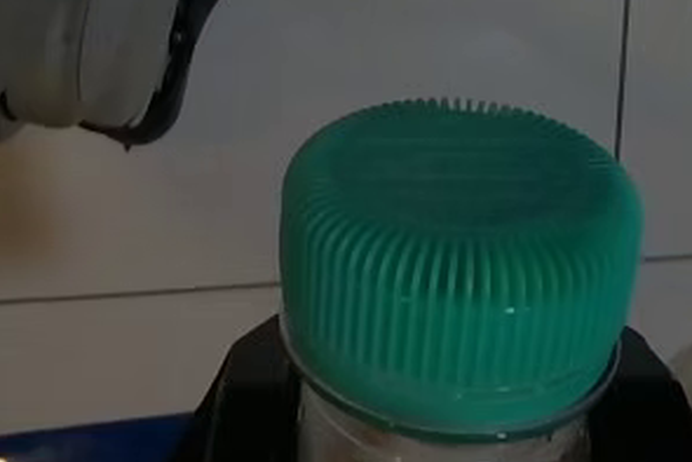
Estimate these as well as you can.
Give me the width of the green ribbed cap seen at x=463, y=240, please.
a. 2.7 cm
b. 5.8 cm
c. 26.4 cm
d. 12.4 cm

a. 2.7 cm

